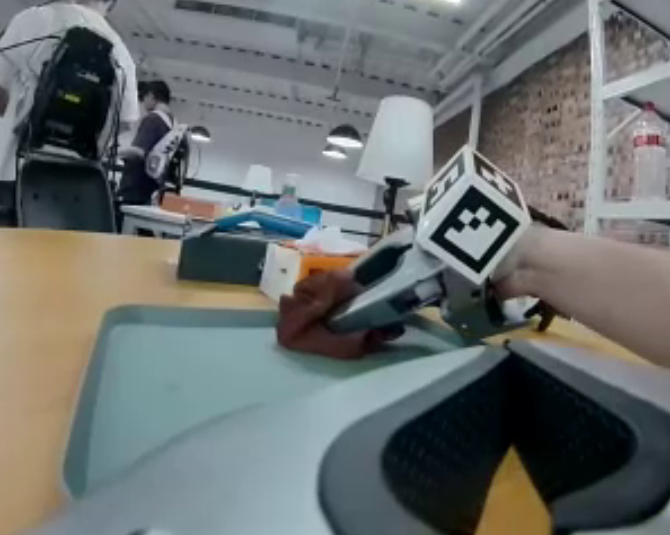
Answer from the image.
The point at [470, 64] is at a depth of 113.7 in.
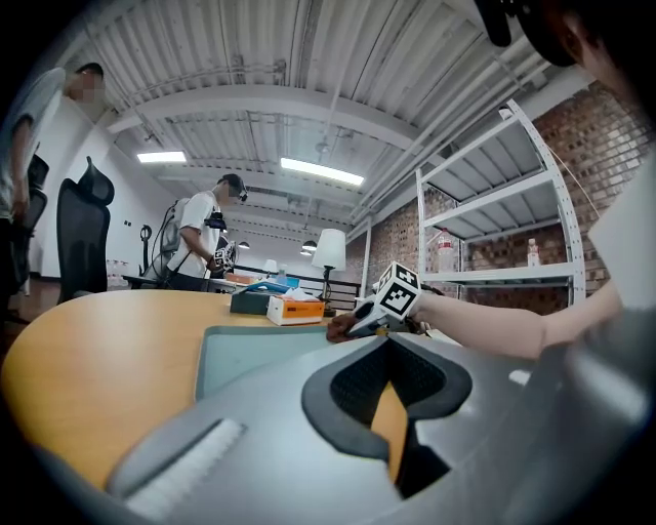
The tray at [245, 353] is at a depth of 8.6 in.
